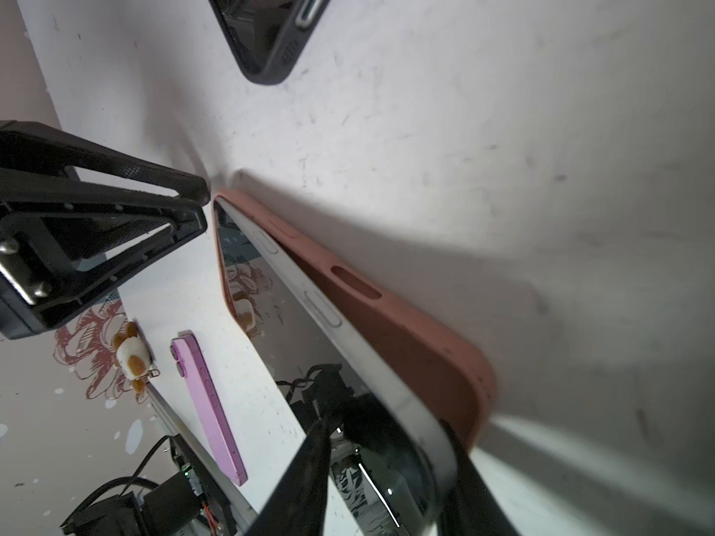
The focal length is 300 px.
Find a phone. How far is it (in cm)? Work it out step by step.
Location: (186, 352)
Endpoints: (180, 336), (238, 484)
Size in pixels = √((238 - 180)² + (484 - 336)²) = 159 px
True size ≈ 14.6 cm
Depth = focal length × true size / size in pixels = 300 × 14.6 / 159 = 27.5 cm
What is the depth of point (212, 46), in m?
0.128
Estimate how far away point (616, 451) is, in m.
0.069
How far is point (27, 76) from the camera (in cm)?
50.9
